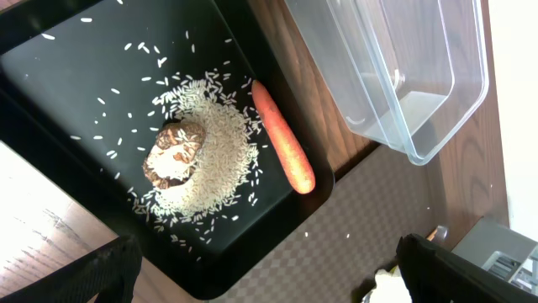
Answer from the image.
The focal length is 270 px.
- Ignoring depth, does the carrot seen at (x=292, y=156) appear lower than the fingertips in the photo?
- no
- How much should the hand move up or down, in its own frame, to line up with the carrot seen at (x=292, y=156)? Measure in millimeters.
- 59 mm down
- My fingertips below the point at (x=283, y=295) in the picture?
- no
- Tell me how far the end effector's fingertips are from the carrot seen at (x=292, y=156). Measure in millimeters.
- 197 mm
